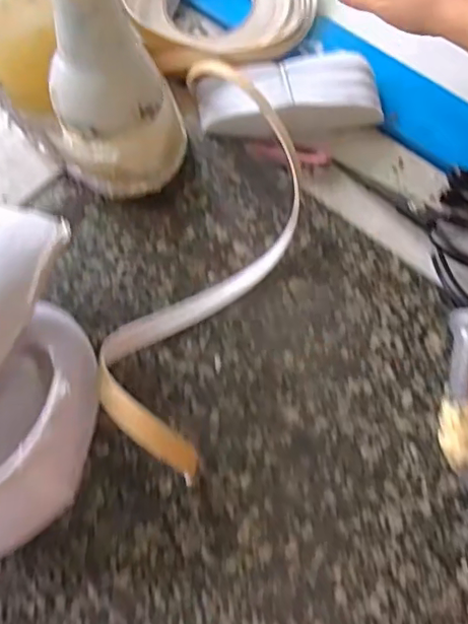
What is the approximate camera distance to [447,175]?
1.362ft

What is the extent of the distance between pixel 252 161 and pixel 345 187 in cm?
7.3

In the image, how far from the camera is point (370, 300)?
38.0cm

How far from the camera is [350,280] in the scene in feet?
1.262

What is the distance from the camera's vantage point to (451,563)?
0.334 meters

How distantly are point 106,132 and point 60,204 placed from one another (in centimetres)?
8.1

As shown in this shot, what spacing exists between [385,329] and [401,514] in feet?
0.342

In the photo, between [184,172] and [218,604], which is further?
[184,172]

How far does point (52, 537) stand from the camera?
354mm

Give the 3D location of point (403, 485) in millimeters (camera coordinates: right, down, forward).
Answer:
(97, 95, 346)

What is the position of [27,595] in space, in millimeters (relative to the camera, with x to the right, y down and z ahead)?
(-105, 143, 347)

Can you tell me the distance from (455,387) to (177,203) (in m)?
0.218

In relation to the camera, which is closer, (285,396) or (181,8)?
(285,396)

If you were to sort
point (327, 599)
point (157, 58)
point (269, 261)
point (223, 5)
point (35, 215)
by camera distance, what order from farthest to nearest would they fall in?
1. point (223, 5)
2. point (157, 58)
3. point (269, 261)
4. point (327, 599)
5. point (35, 215)

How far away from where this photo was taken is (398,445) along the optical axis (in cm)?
35.2

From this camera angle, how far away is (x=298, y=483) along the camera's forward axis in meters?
0.352

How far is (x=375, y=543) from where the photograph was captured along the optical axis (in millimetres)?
340

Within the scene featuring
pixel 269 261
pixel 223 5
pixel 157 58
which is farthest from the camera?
pixel 223 5

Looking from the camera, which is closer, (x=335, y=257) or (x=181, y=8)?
(x=335, y=257)

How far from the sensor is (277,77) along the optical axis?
0.414 m

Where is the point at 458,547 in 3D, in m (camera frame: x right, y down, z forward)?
(0.123, 0.125, 0.336)

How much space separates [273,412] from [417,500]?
0.307 feet

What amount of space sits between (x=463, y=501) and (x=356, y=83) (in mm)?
290
